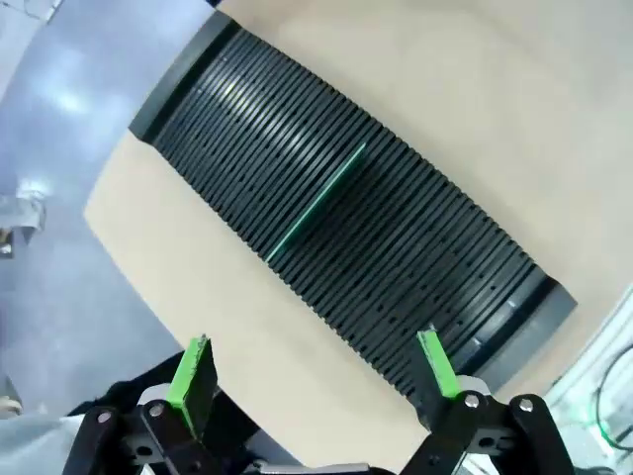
The surface at (352, 36) or the surface at (556, 287), which one's closer? -> The surface at (556, 287).
What distance is the surface at (110, 195) from the camera at? Roughly is fine. Spell it out. -> Forty-four centimetres.
At what distance from the camera does the surface at (258, 405) appear? Roughly is fine. Spell it out. -> Thirty-eight centimetres.
Pick the farther one: the surface at (173, 293) or the surface at (552, 163). -> The surface at (173, 293).
What is the distance between the camera and the surface at (490, 79)? Roughly is fine. Spell it out. -> Thirty-one centimetres.
